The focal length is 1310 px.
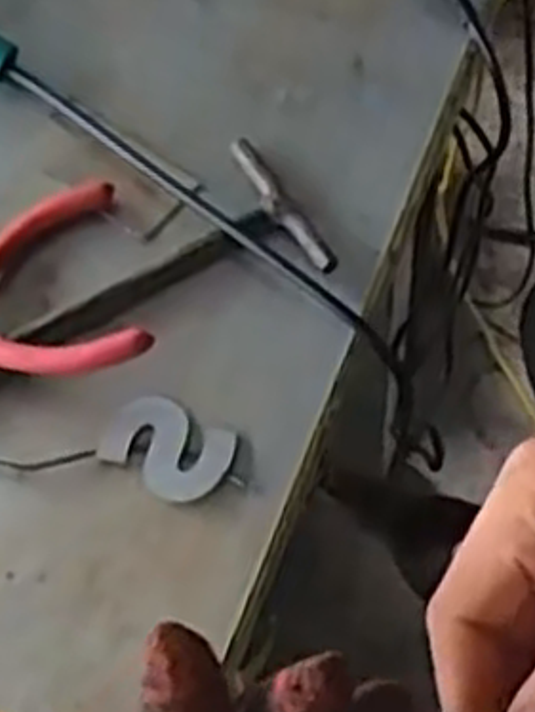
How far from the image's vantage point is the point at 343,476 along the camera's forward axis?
128.9 centimetres

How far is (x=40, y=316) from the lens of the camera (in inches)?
22.95

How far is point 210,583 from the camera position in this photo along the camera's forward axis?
0.539 meters

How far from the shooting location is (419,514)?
128.9cm

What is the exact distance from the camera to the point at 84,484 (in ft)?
1.815

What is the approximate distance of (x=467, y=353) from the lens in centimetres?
136.1

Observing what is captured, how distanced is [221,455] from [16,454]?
86 mm

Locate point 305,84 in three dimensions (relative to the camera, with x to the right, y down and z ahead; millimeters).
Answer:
(19, -132, 633)

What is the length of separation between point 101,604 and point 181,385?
9.8 cm

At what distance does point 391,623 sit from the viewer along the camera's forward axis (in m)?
1.294

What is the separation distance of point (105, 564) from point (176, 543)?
2.9 centimetres

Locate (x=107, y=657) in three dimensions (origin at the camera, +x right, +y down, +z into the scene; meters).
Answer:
(-0.062, 0.118, 0.526)

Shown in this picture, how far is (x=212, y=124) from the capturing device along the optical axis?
0.628 m

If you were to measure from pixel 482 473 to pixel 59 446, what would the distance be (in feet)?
2.722

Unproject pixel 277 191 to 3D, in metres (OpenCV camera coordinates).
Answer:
(0.005, -0.075, 0.600)

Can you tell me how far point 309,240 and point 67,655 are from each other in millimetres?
205

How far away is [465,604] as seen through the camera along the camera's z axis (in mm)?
345
